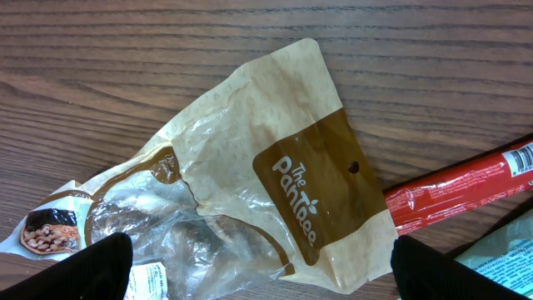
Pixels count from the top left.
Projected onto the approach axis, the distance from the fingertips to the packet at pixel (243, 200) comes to 2.1 inches.
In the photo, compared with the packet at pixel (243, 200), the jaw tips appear lower.
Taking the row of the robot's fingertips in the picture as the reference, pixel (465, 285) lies below it.
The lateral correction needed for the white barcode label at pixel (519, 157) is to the right.
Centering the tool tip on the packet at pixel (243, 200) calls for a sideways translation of 0.5 inches left.
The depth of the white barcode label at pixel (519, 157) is 5.8 inches.
